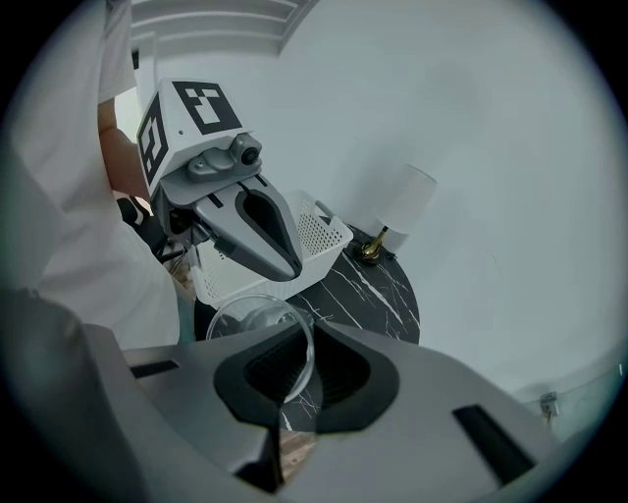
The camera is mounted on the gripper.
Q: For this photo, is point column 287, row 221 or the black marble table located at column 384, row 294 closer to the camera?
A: point column 287, row 221
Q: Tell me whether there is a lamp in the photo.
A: Yes, there is a lamp in the photo.
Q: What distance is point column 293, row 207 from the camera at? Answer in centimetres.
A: 50.3
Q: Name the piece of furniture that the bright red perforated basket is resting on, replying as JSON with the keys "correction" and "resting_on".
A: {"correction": "The perforated basket is white, not bright red.", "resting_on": "a black table with white veins"}
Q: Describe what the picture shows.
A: A wide-angle wrist view shows gripper jaws by a clear round container, with a second gripper bearing black-and-white markers, a white basket and a lamp on a dark veined table, and a person in white on the left.
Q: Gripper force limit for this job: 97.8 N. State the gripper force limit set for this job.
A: 97.8 N
